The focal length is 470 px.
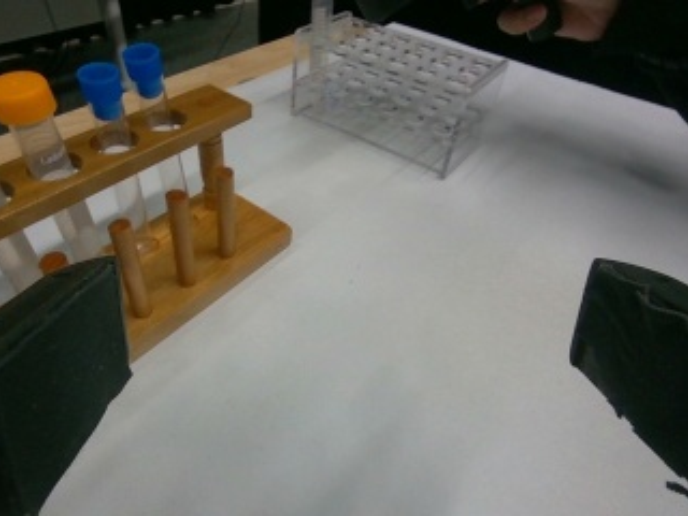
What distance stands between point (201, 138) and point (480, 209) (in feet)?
0.696

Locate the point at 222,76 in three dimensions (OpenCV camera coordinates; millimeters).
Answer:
(-138, -205, 517)

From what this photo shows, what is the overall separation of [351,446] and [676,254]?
0.900ft

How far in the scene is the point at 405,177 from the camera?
37.3 cm

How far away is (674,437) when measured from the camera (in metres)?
0.071

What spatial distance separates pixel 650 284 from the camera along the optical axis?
0.076 metres

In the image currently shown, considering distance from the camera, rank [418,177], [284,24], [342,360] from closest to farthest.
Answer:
[342,360] → [418,177] → [284,24]

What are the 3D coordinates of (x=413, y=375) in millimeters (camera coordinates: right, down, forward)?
(35, 60, 242)

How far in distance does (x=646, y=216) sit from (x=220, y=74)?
437 millimetres

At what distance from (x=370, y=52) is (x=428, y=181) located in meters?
0.114

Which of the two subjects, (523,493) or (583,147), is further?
(583,147)

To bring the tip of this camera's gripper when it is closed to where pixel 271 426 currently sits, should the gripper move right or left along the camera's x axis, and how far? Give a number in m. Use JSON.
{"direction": "left", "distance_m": 0.033}

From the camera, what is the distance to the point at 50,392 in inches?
2.46

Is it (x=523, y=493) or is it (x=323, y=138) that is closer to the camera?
(x=523, y=493)

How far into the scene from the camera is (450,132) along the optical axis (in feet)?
1.167

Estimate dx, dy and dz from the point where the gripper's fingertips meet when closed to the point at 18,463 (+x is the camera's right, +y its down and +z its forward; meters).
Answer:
(-0.042, 0.019, -0.058)

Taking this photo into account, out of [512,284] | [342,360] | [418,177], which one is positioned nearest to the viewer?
[342,360]

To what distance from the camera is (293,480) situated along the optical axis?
0.644 feet

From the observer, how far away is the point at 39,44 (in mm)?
1798

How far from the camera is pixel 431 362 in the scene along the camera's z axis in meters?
0.249

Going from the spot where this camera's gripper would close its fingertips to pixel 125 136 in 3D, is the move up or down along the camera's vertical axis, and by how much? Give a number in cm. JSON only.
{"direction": "up", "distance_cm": 6.4}

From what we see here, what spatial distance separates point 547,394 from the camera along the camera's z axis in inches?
9.62

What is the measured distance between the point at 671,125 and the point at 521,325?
1.170 ft

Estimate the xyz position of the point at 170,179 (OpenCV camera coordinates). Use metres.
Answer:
(-0.095, -0.043, 0.249)

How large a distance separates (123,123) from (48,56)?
82.99 inches

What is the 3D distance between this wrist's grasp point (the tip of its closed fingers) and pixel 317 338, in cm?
14.2

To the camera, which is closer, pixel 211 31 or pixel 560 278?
pixel 560 278
